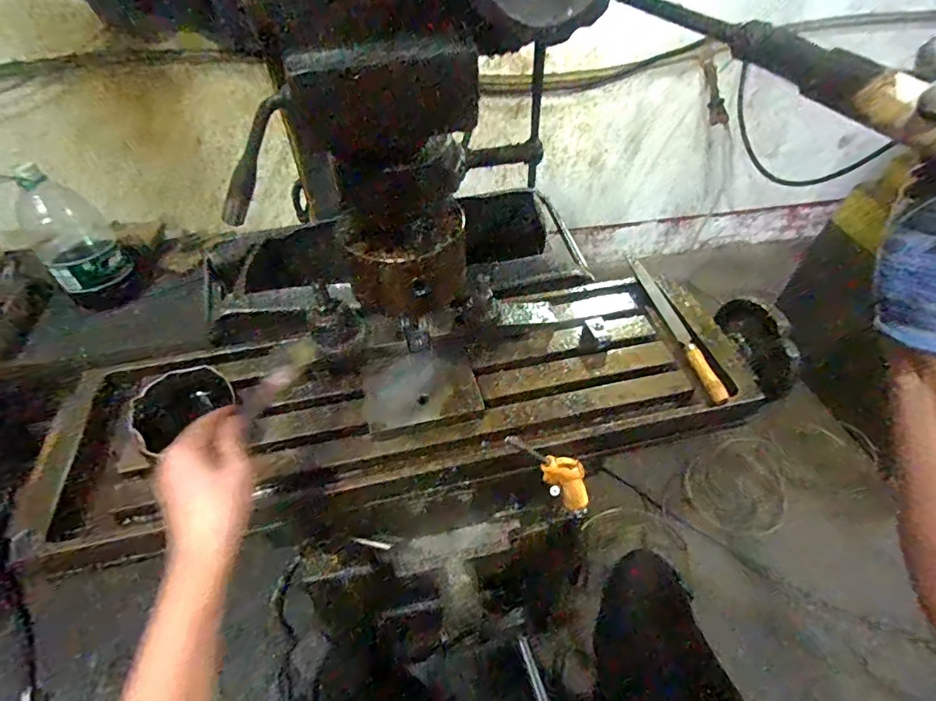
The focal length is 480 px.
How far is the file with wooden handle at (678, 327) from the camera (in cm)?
63.8
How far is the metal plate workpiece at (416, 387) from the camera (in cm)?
55.6
